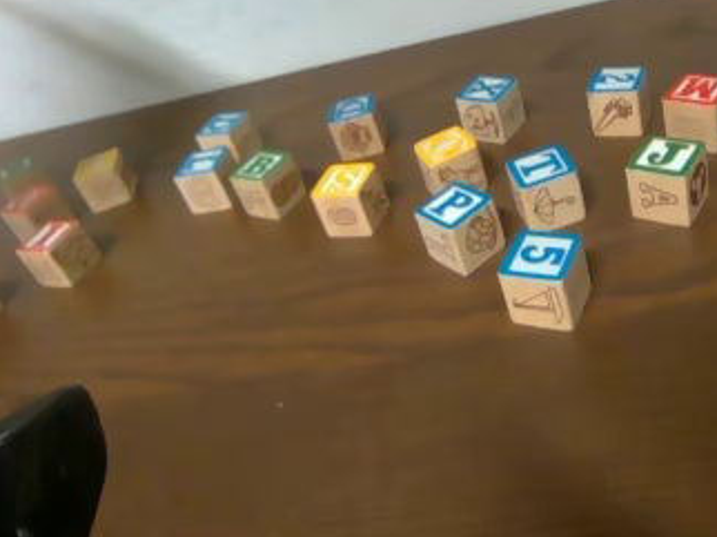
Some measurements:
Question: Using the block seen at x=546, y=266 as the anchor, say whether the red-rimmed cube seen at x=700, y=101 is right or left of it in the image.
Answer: Right.

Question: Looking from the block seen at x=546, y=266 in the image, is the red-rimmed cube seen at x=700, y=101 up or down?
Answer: Up.

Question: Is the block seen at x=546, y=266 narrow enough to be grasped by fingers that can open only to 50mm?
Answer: Yes.

